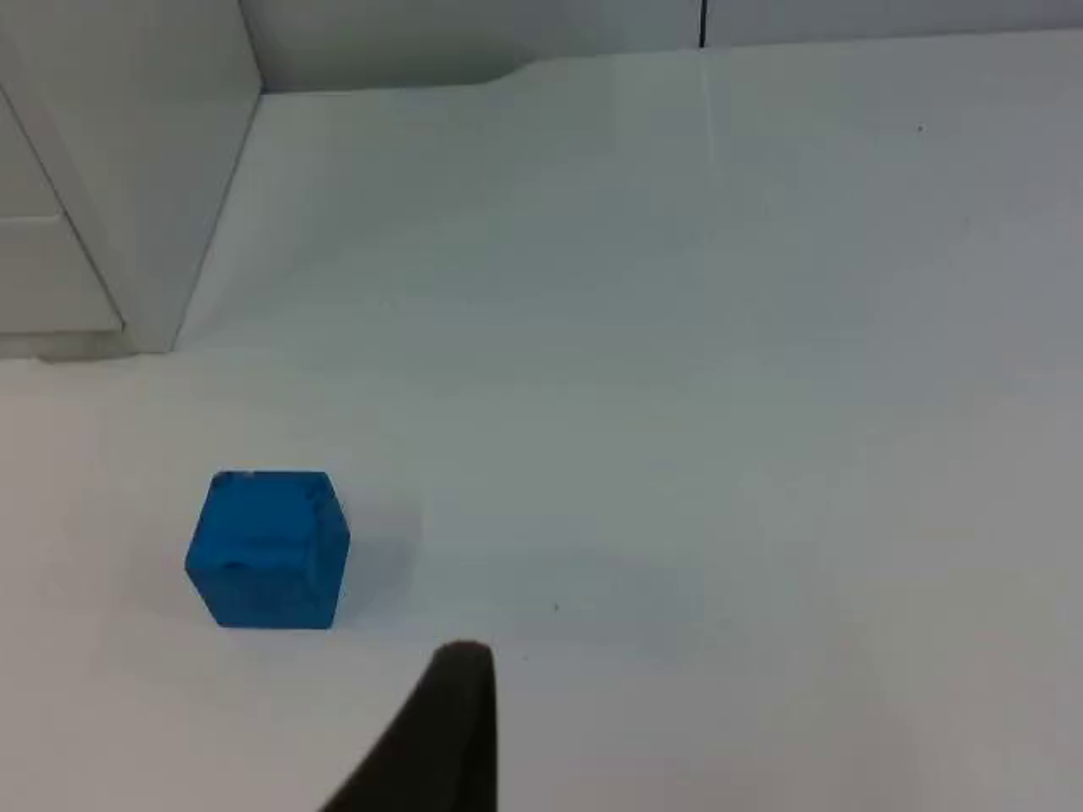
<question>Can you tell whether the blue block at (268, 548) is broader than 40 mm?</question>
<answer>Yep</answer>
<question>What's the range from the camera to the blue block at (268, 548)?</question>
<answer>419 mm</answer>
